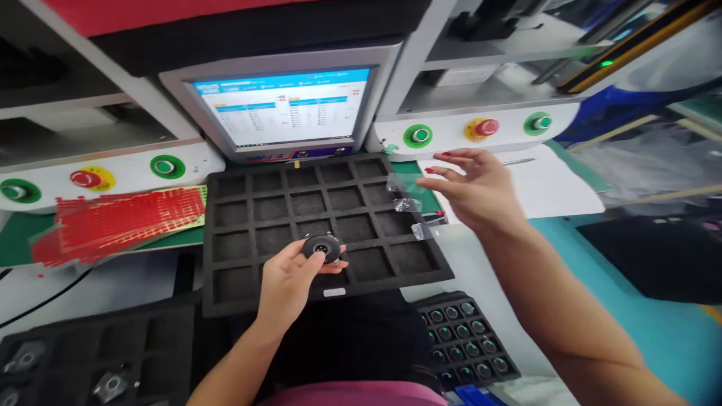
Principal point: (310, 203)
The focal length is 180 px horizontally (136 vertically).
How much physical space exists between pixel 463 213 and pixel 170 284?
40.42 inches

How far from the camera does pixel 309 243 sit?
0.208 metres

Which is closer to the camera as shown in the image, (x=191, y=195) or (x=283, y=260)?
(x=283, y=260)

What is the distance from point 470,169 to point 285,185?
0.274 metres

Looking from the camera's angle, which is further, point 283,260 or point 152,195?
point 152,195

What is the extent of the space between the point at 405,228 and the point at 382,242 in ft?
0.229

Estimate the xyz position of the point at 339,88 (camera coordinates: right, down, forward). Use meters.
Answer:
(0.039, -0.207, 0.245)

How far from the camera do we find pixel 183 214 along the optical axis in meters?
0.330

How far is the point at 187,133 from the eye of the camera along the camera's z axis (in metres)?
0.306

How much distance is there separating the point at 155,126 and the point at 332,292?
1.559 feet

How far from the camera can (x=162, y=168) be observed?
32.5 cm

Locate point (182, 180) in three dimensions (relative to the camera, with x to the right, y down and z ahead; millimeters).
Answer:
(-245, -58, 347)

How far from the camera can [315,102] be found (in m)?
0.261

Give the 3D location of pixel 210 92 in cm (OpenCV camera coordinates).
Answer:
(-12.9, -18.8, 23.2)

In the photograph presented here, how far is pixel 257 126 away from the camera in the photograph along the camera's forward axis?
0.973ft

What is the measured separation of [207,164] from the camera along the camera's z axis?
34.5 cm

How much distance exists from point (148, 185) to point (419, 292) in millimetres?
1065

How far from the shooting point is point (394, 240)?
27.9 centimetres

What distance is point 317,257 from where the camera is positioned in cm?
19.5

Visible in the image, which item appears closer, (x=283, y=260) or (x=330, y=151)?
(x=283, y=260)

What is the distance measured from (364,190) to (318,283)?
8.52 inches
